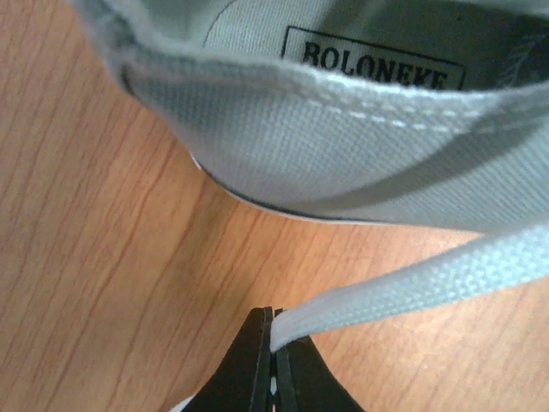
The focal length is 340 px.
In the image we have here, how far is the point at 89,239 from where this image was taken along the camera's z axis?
0.370 ft

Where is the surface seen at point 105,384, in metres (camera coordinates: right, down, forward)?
(-0.059, 0.063, 0.118)

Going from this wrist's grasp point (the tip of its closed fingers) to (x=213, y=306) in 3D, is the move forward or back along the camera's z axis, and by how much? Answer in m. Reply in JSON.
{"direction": "forward", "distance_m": 0.019}

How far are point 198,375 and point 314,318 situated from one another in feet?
0.231

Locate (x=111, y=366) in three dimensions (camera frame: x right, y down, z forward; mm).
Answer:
(-57, 56, 118)

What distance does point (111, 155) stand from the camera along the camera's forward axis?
10.9 centimetres

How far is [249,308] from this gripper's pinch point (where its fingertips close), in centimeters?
2.1

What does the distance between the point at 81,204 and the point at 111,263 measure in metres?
0.022

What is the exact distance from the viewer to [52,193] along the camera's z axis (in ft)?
0.365

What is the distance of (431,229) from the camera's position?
0.361 ft

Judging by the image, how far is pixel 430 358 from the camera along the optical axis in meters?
0.115

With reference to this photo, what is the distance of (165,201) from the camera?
111mm

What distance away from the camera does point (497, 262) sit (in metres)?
0.047

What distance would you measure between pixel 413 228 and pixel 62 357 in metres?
0.130

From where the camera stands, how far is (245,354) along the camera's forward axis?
68mm

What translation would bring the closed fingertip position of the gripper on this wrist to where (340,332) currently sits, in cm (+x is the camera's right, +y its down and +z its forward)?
(2.3, 0.8, 2.0)

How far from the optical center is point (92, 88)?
107 millimetres

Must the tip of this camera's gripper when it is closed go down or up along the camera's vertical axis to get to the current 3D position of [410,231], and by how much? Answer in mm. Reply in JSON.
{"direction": "up", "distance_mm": 27}

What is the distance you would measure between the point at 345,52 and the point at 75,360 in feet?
0.439

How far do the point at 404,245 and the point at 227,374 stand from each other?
0.075 meters

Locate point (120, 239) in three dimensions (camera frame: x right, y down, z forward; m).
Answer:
(-0.051, 0.010, 0.113)

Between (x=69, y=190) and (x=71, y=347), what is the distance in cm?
5.5
